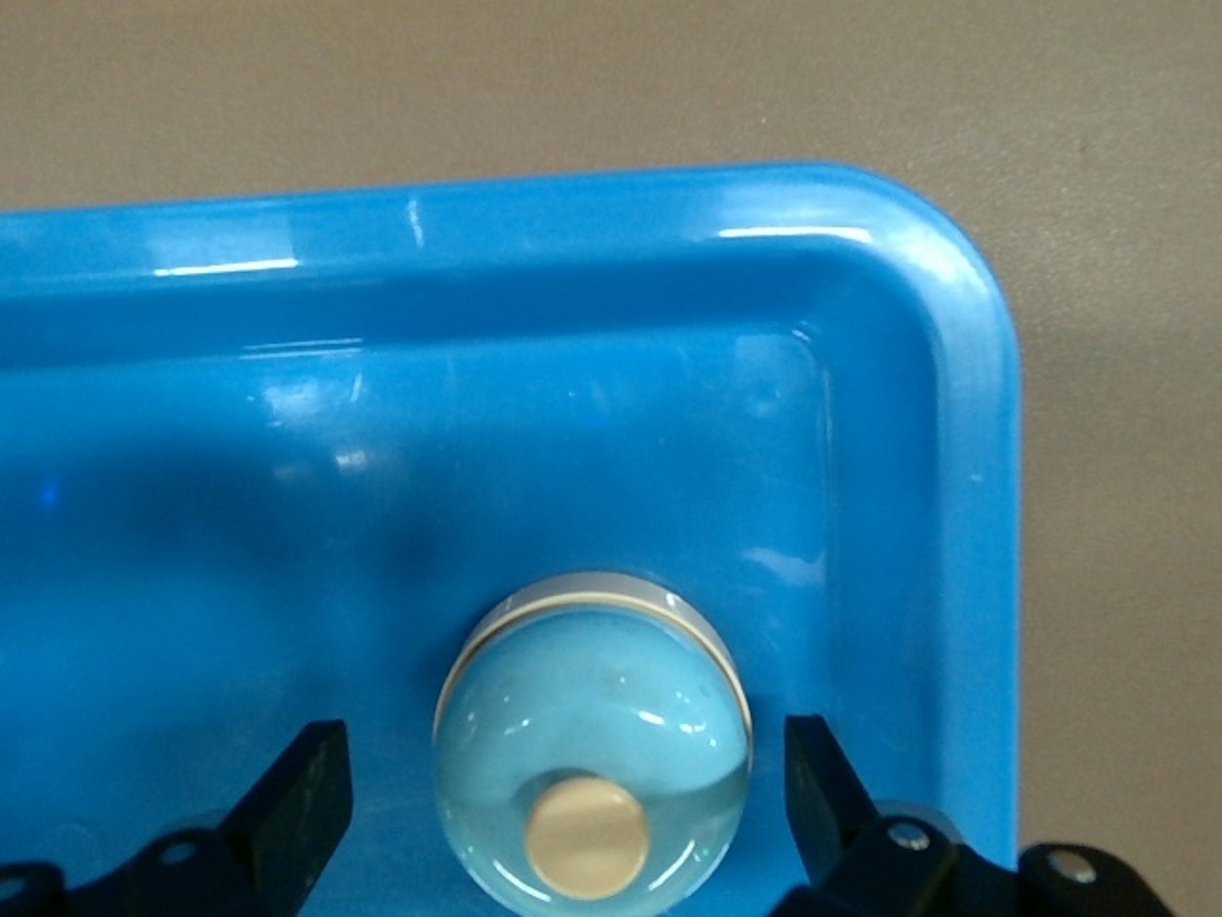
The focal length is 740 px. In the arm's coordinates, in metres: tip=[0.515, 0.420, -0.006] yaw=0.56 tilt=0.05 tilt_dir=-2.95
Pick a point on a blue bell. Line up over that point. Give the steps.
Blue bell: pixel (589, 738)
Going straight down, the gripper lands at: (566, 730)
Gap right in the picture ≈ 0.008 m
Gap up in the picture ≈ 0.018 m
Picture right, in the arm's axes = (cos(yaw), sin(yaw)) = (cos(0.56), sin(0.56)) = (0.847, 0.531)
Picture up, in the arm's axes = (-sin(yaw), cos(yaw)) = (-0.531, 0.847)
Move = gap right × picture right + gap up × picture up = 0.008 × (0.847, 0.531) + 0.018 × (-0.531, 0.847) = (-0.003, 0.019) m
Target = tip + move = (0.515, 0.420) + (-0.003, 0.019) = (0.512, 0.439) m
Distance to move = √((-0.003)² + 0.019²) = 0.019 m
Lined up before the move (within 0.02 m)? 0.019 < 0.02, so yes
